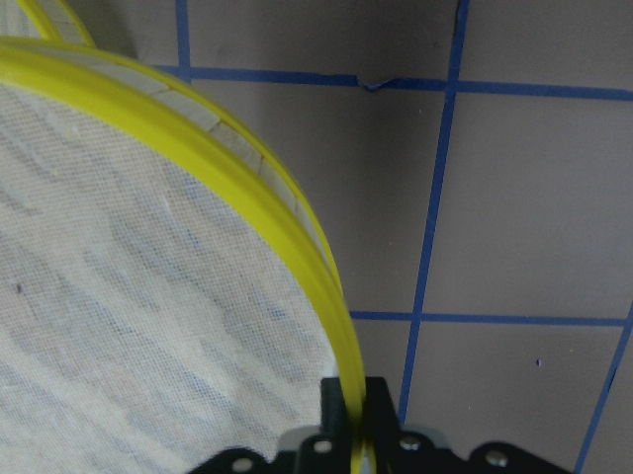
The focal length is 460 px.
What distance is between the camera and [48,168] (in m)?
0.17

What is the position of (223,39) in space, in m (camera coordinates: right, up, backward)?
(-0.085, 0.168, -0.392)

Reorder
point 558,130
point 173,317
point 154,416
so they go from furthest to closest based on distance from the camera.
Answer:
point 558,130 > point 154,416 > point 173,317

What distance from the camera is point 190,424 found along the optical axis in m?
0.20

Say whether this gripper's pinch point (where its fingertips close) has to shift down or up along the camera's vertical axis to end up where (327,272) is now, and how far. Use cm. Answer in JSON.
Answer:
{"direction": "up", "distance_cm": 5.0}

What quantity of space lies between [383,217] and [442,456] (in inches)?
13.98

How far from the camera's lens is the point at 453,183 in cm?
44.4

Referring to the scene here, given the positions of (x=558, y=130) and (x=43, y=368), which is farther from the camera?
(x=558, y=130)

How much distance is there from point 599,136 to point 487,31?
5.92 inches

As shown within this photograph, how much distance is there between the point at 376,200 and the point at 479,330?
0.634 feet

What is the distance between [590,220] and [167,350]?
43.6 centimetres

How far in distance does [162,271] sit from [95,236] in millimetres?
31

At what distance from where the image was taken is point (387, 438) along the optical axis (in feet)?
0.39

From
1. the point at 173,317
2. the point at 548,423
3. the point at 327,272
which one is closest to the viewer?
the point at 327,272

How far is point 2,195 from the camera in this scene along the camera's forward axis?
0.571 ft

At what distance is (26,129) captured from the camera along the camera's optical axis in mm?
159

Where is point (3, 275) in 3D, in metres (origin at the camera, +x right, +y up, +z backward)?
(-0.129, -0.017, -0.184)

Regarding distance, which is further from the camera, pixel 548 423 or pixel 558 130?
pixel 548 423

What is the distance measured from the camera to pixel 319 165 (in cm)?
43.5

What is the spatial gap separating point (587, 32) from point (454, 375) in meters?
0.37

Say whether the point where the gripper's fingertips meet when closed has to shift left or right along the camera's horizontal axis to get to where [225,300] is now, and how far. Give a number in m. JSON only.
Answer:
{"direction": "left", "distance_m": 0.047}

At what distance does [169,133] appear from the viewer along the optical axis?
0.10 m

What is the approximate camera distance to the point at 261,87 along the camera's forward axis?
1.338 feet

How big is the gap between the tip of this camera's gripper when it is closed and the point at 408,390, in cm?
40.6

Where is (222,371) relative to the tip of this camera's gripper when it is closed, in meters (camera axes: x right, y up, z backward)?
(-0.052, 0.003, -0.028)

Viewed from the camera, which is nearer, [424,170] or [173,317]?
[173,317]

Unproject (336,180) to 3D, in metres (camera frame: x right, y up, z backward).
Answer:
(0.014, 0.052, -0.441)
